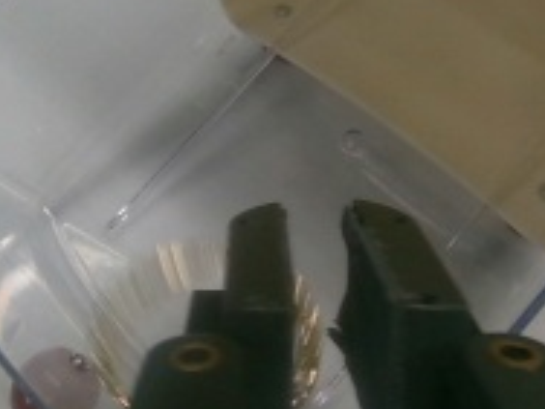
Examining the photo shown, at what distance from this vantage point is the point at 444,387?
0.245ft

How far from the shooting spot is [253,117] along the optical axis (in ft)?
0.642

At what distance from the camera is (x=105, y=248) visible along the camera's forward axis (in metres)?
0.177

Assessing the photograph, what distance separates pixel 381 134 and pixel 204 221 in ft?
0.193

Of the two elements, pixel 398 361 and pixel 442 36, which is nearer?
pixel 398 361

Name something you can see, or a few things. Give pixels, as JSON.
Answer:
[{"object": "gold bangle", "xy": [146, 279]}, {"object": "red knob", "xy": [39, 407]}]

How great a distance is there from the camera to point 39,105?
0.202 metres

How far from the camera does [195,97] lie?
0.200 metres

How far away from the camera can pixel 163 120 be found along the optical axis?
19.6 centimetres

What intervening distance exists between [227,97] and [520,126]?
87 mm

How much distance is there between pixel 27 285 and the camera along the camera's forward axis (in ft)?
0.568

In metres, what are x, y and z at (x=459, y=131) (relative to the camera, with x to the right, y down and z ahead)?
(0.049, -0.019, 0.168)

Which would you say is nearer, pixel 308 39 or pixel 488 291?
pixel 488 291

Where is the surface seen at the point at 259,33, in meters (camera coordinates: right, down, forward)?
(-0.004, -0.051, 0.191)

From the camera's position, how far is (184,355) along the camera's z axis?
7.1 cm

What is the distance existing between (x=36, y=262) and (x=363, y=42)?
11.3 cm

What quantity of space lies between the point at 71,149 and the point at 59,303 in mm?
50

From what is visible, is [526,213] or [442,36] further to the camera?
[442,36]
